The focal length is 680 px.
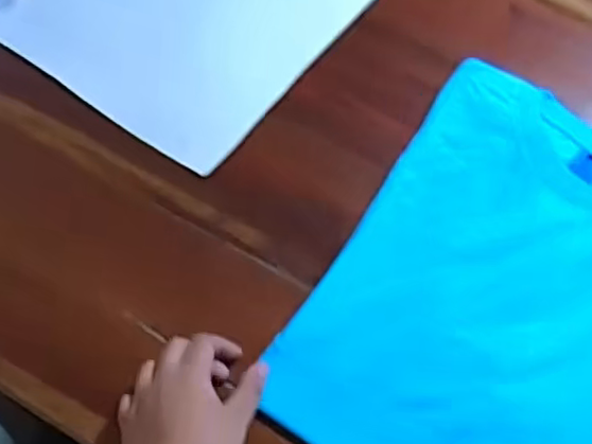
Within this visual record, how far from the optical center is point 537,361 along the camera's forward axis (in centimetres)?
48.8

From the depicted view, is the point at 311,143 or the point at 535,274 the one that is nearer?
the point at 535,274

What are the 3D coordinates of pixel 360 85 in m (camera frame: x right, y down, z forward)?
(0.060, -0.125, 0.634)

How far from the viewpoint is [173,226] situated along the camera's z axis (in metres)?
0.580

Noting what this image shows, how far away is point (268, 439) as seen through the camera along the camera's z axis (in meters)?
0.478

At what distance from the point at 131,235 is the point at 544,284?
0.335 meters

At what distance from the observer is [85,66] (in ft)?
2.167

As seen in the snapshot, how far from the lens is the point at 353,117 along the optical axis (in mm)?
624

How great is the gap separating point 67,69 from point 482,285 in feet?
1.402

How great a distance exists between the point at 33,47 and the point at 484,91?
424 millimetres

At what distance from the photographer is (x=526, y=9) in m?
0.641

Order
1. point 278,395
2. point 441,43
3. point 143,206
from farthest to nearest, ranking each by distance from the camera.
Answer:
point 441,43
point 143,206
point 278,395

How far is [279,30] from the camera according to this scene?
666 mm

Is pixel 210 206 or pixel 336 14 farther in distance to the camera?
pixel 336 14

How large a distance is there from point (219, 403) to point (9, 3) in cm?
46.6

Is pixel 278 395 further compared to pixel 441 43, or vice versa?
pixel 441 43

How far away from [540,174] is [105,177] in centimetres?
36.6

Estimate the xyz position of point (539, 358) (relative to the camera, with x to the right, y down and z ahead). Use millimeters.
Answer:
(181, 102, 489)

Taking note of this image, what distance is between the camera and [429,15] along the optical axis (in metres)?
0.656

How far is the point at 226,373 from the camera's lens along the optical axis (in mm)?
505

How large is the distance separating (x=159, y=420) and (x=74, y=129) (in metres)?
0.303

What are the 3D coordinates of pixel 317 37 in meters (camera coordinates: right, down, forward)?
(0.022, -0.173, 0.655)

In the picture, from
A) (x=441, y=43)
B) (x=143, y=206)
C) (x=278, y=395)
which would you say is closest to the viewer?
(x=278, y=395)
